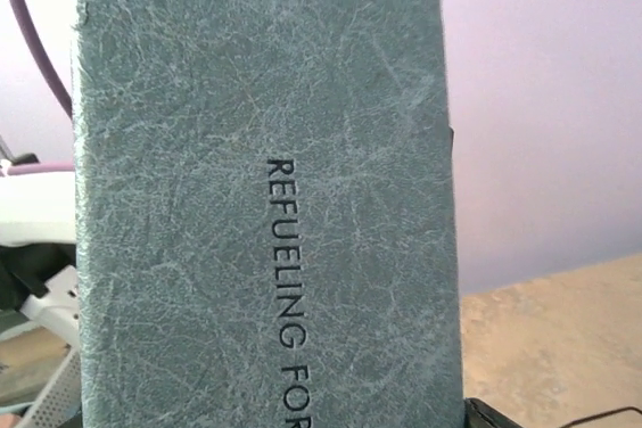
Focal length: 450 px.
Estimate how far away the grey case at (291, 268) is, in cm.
8.3
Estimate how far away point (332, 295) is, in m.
0.081
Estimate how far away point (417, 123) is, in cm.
8.6
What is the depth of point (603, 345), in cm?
55.2
